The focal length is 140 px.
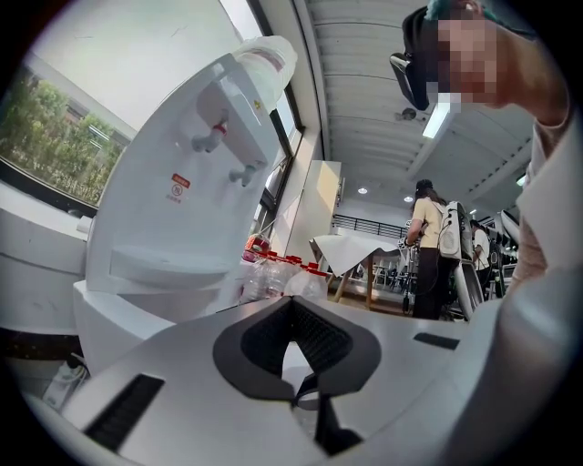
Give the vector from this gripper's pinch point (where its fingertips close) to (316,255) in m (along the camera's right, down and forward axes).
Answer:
(0.206, 0.153, 1.005)

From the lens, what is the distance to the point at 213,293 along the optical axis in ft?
0.90

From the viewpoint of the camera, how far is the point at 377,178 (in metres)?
2.94

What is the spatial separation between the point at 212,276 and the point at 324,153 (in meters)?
2.98

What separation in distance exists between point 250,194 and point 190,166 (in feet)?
0.54

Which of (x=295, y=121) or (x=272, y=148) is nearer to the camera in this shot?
(x=272, y=148)

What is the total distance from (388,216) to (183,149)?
5.09 metres

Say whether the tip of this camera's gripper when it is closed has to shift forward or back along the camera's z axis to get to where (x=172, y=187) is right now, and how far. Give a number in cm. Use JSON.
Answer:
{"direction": "forward", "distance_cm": 6.5}

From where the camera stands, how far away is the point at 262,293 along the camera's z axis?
0.87 meters

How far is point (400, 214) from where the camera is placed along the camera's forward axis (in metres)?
3.81

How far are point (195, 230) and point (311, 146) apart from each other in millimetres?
2035

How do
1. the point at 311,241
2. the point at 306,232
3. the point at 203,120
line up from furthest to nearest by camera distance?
the point at 306,232
the point at 311,241
the point at 203,120

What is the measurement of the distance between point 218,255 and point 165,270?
146mm

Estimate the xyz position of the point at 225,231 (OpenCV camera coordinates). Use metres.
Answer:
(-0.149, 0.003, 0.300)

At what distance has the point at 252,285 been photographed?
830 mm

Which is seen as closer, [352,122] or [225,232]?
[225,232]

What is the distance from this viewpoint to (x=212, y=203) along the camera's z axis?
258 millimetres

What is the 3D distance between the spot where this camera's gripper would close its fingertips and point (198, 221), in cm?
23.1

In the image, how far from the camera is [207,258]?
0.843ft

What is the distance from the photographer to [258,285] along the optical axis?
2.774 ft

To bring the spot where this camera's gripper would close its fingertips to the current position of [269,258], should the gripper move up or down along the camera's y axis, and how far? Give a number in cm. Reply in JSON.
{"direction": "down", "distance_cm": 12.7}

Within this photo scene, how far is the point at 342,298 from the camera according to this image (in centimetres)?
216.0

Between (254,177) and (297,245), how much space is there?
121.4 centimetres

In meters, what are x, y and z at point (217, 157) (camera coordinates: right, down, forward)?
(-0.148, -0.147, 0.243)

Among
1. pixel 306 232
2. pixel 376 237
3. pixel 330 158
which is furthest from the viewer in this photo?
pixel 376 237

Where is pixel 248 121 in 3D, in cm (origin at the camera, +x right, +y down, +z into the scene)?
(-9.0, -23.3, 24.4)

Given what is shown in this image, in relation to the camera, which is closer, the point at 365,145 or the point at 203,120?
the point at 203,120
